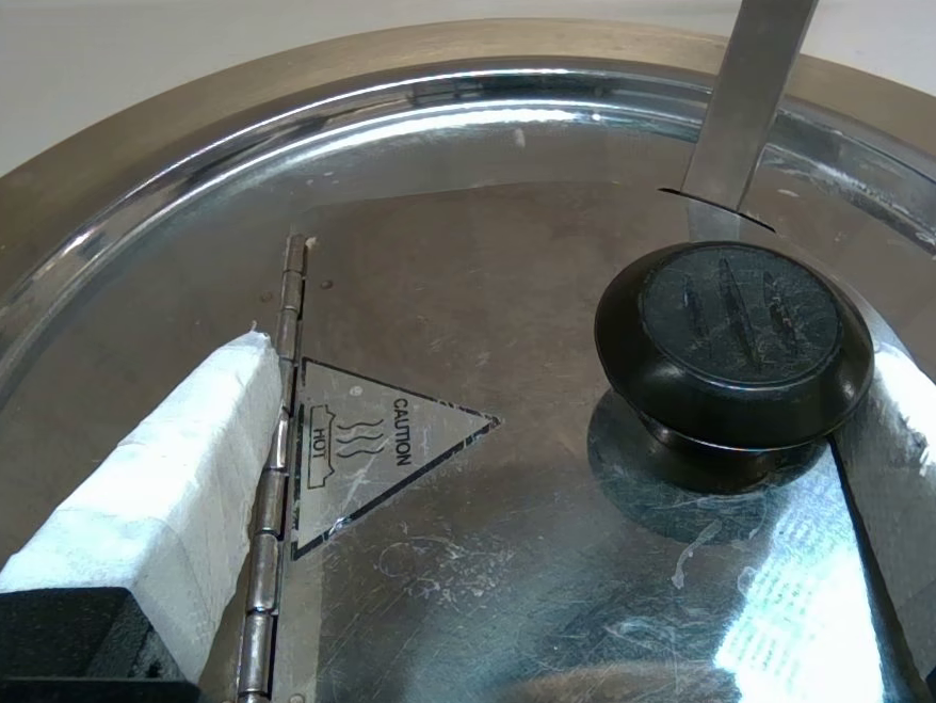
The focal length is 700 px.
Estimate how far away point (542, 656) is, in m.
0.114
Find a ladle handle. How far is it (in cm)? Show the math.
Position in the image: (746, 108)
Edge pixels: (714, 84), (777, 106)
Size in pixels = √((777 - 714)² + (106 - 84)²) = 67 px
True size ≈ 1.4 cm
Depth = focal length × true size / size in pixels = 700 × 1.4 / 67 = 14.6 cm
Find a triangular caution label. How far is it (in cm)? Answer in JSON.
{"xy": [372, 458], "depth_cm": 13.4}
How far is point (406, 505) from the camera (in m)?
0.129
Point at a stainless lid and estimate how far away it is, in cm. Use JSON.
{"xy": [463, 596], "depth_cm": 12.0}
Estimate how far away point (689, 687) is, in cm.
11.1
